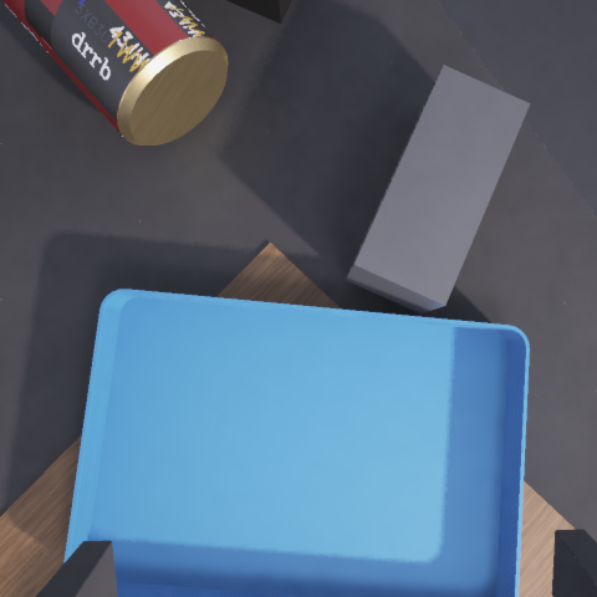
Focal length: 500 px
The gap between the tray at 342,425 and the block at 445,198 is 0.4 centimeters.
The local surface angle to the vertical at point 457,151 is 90°.
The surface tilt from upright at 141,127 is 0°.
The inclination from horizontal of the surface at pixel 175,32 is 26°.
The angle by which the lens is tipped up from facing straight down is 6°.
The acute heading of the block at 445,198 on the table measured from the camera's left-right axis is 66°.
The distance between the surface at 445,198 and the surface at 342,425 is 14.2 centimeters.
